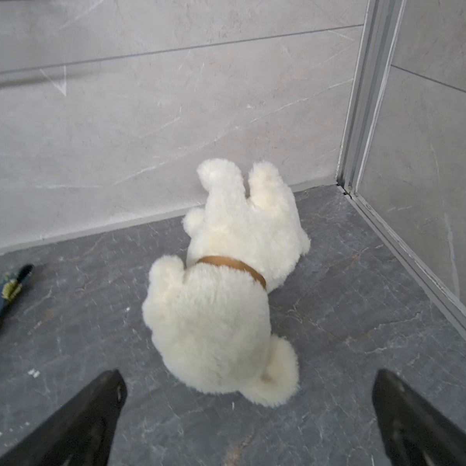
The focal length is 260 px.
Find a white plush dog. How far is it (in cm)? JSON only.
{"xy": [226, 307], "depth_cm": 21.9}
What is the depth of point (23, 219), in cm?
42.7
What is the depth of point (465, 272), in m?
0.34
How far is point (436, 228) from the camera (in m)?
0.37
